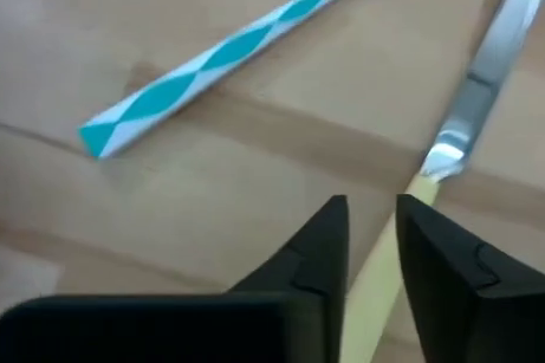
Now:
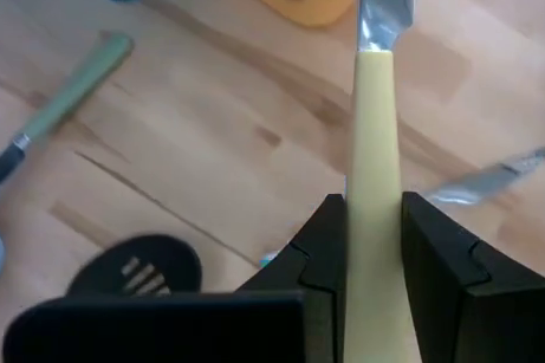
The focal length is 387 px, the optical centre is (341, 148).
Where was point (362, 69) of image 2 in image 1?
moved
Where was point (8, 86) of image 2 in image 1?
out of view
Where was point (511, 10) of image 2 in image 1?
out of view
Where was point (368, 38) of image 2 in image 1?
moved
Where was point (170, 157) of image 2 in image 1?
out of view
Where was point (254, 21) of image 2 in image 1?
out of view
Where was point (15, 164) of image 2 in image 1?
out of view
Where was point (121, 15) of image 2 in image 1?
out of view
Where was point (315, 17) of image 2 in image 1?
out of view
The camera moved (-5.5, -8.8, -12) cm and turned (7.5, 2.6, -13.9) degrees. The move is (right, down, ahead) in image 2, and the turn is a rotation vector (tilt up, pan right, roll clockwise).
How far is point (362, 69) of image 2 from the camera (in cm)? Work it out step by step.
Match in image 1: it moved, so can't triangulate
Depth ≈ 10.3 cm
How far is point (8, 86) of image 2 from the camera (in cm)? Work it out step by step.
Match in image 1: out of view, so can't triangulate
Depth ≈ 27.9 cm
